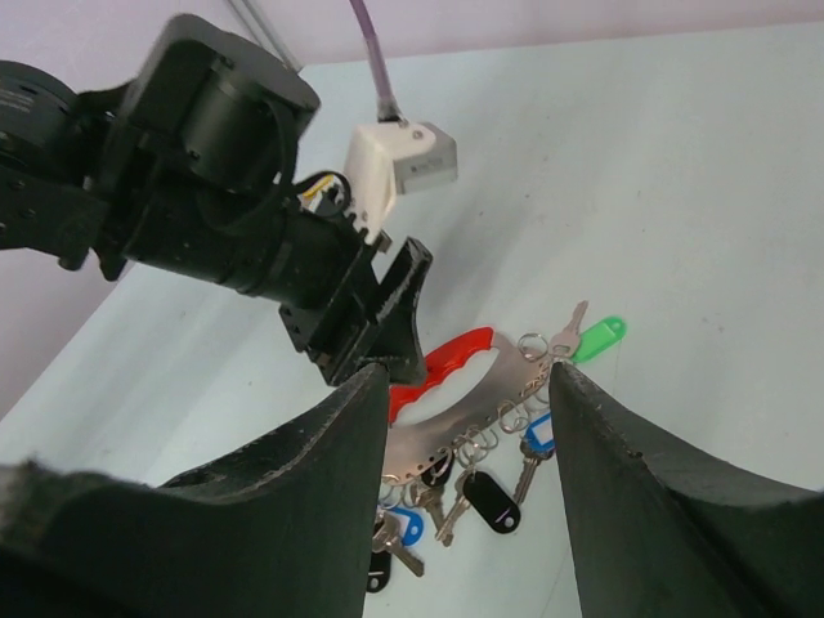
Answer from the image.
Which border of the frame, right or left, lies furthest from the green tag @ <601, 335>?
Answer:
left
In the camera's view, which way would the green tag @ <601, 335> need to slide to line up with the key @ <385, 540>: right or left?
Answer:
left
If this picture were rotated 90 degrees clockwise, which of the green tag @ <601, 335> or the key @ <385, 540> would be further left?
Answer:
the key
If someone viewed this photo upside down, would the key @ <385, 540> look higher than the green tag @ <601, 335> to them?
Answer:
yes
